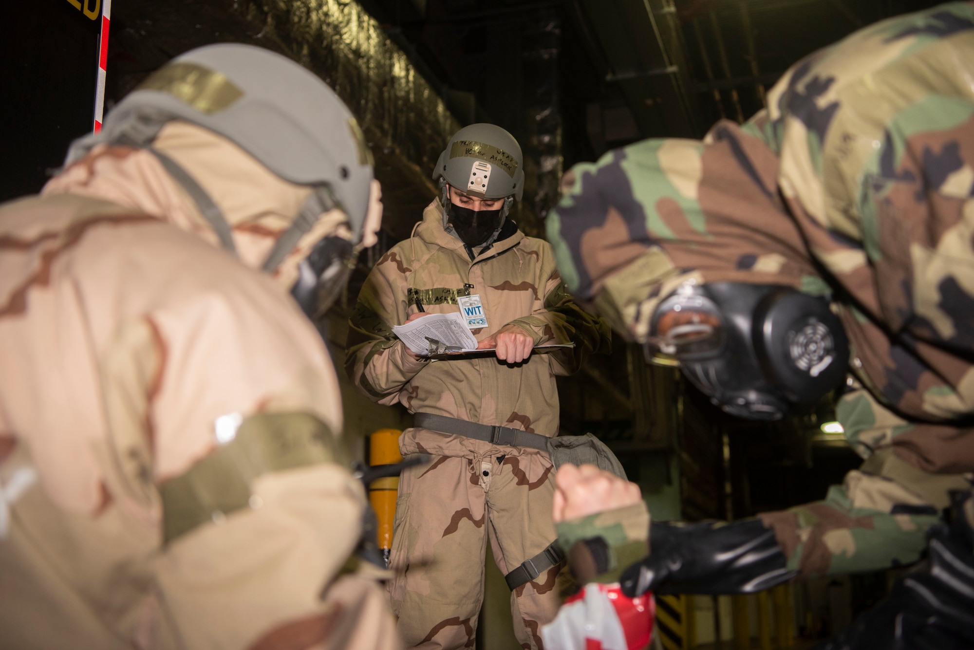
Q1. Is the gray helmet at (255, 124) small enough across to fit a 0.11 m opening? (Y/N)
A1. N

Q2. Let me know whether the desert camouflage jacket at (503, 302) exceeds 1 m in width. (Y/N)
A2. N

Q3. Next: overall length of the clipboard. Reply in plain English.
A3. That's around 0.28 m.

Q4. The desert camouflage jacket at (503, 302) and the black rubber glove at (708, 560): which of them is farther from the lens? Reply in plain English.
A4. The desert camouflage jacket is the farther one.

Q5. Let me know the depth of the clipboard. Reply in plain English.
A5. 2.05 m, roughly.

